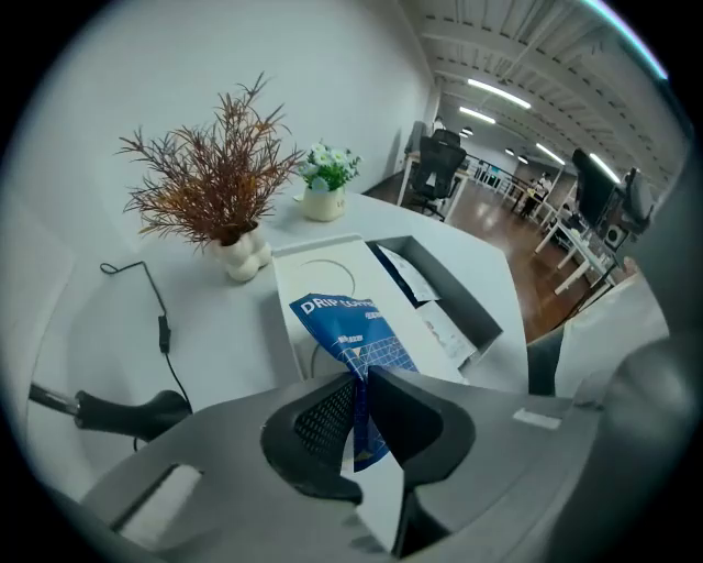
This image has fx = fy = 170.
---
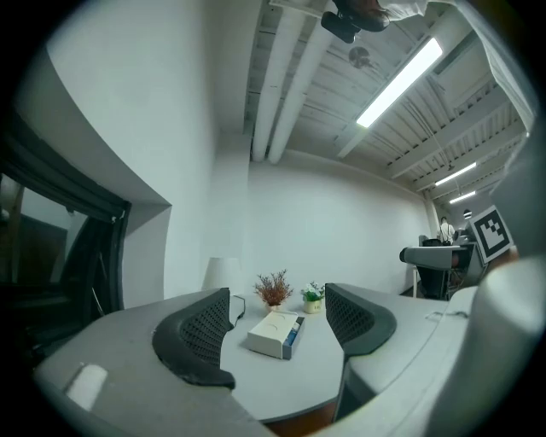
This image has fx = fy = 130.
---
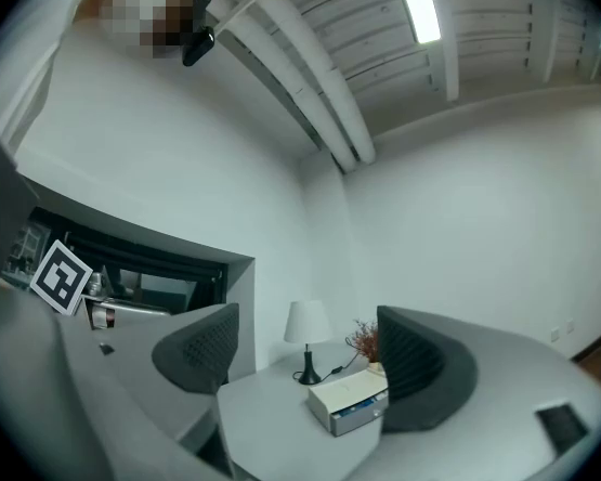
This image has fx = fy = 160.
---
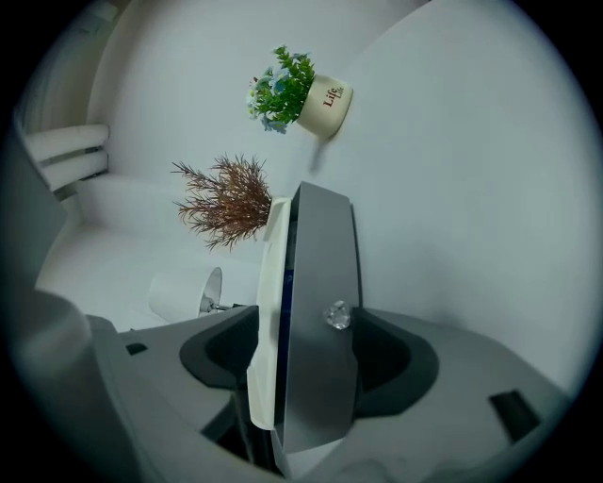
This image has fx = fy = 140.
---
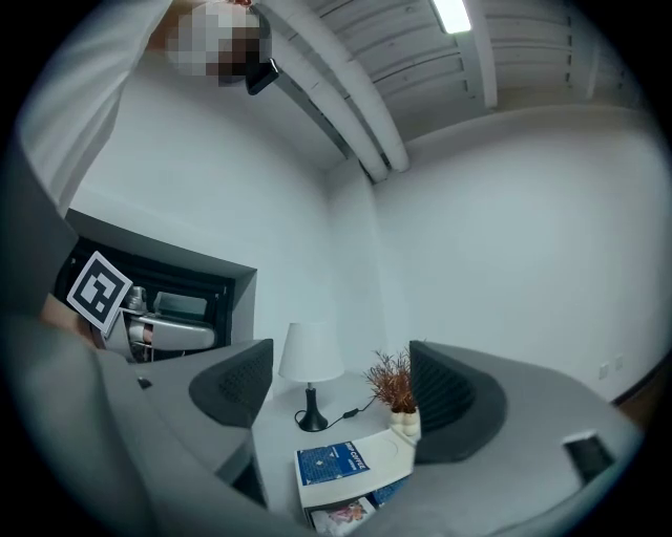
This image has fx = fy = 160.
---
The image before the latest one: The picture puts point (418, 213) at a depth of 75 millimetres.
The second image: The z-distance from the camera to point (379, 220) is 1910 millimetres.
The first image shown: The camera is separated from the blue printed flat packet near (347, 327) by 121 millimetres.
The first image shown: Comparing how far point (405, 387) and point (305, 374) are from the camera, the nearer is point (405, 387).
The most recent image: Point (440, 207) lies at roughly 1015 millimetres from the camera.
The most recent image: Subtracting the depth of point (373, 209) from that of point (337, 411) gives -751 millimetres.
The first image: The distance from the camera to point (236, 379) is 163 millimetres.
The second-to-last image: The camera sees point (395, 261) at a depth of 86 millimetres.
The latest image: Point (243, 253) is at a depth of 652 millimetres.
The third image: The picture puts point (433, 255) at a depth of 1018 millimetres.
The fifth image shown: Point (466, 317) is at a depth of 802 millimetres.
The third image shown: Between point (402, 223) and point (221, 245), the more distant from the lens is point (402, 223).
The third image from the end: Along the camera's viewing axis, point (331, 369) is 673 millimetres out.
